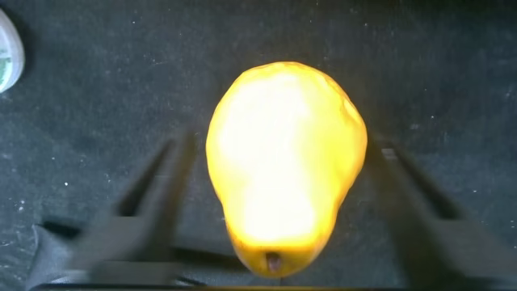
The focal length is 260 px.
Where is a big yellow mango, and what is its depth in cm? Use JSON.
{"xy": [286, 140], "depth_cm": 8.4}
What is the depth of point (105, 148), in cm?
14.8
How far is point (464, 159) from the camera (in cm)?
14.6
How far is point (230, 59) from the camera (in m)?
0.129
